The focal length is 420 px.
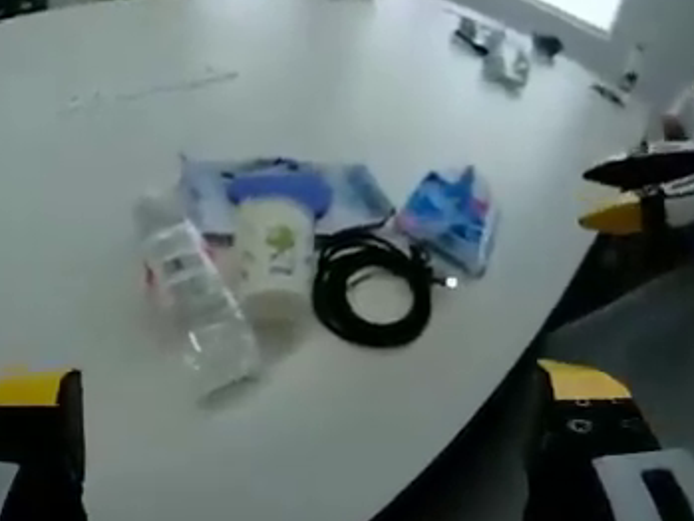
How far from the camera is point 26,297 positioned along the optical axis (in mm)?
273

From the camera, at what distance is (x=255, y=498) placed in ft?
0.77

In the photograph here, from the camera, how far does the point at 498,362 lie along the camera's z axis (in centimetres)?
35.7

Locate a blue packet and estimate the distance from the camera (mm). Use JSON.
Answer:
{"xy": [450, 215], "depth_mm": 462}

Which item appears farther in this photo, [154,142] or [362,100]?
[362,100]

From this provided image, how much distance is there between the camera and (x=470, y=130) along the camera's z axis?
0.68m

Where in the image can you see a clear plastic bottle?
[195,297]

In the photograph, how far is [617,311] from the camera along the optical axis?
321 mm

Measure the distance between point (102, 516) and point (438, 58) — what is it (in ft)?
3.46

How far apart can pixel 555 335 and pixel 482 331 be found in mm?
83

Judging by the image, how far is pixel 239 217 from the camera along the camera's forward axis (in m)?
0.32

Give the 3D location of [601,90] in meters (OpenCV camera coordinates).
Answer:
(0.969, -0.573, 1.267)

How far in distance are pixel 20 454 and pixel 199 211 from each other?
0.34m

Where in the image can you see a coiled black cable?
(372, 291)

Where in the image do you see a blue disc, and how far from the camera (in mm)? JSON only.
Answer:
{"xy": [291, 185], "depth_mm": 438}

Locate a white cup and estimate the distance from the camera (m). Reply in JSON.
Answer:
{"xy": [273, 245], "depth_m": 0.310}

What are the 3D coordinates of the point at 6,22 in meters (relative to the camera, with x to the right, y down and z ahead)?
(-0.796, -0.536, 0.631)

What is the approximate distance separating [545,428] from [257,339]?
262 millimetres

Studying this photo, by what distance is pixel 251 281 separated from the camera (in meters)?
0.29

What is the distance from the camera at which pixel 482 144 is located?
64.6cm

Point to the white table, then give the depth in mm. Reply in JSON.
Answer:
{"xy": [12, 162], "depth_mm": 364}

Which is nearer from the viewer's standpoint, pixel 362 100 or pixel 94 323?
pixel 94 323

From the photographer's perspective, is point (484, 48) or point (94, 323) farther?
point (484, 48)
